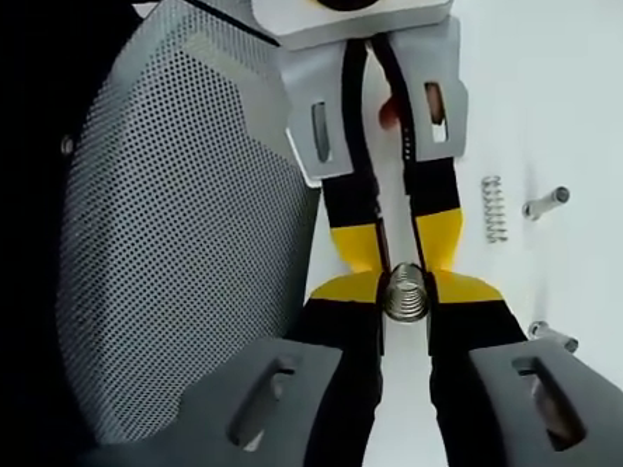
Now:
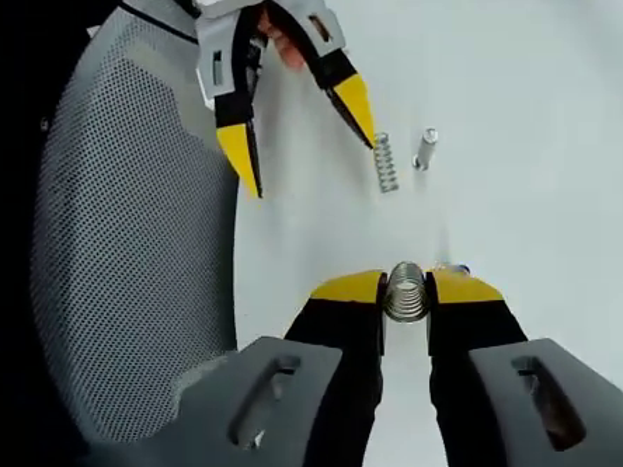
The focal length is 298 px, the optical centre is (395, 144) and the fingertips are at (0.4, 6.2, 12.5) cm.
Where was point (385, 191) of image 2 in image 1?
[491, 241]
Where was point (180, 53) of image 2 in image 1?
[250, 52]
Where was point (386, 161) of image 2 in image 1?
[496, 208]
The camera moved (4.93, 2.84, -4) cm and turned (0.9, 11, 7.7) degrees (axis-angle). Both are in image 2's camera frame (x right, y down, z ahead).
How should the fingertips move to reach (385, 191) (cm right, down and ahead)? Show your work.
In image 1: (491, 241)
Lens distortion: too large to triangulate
Estimated depth ≈ 25.6 cm
Right of the camera = (x − centre x) × depth / focal length = (385 − 395) × 25.6 / 298 = -0.9 cm
Down from the camera = (y − centre y) × depth / focal length = (191 − 144) × 25.6 / 298 = 4.0 cm
From the fingertips = (right, down, depth) − fingertips = (-0.9, 4.0, 25.6) − (0.4, 6.2, 12.5) = (-1.3, -2.2, 13.1) cm
Is that point where the fingertips would close? no
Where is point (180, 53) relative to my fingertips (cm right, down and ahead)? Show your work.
In image 1: (250, 52)
Lens distortion: too large to triangulate
Estimated depth ≈ 21.5 cm
Right of the camera ≈ -20.1 cm
Down from the camera ≈ -8.5 cm
From the fingertips = (right, down, depth) − fingertips = (-20.1, -8.5, 21.5) − (0.4, 6.2, 12.5) = (-20.5, -14.7, 9.0) cm
Is that point where the fingertips would close? no
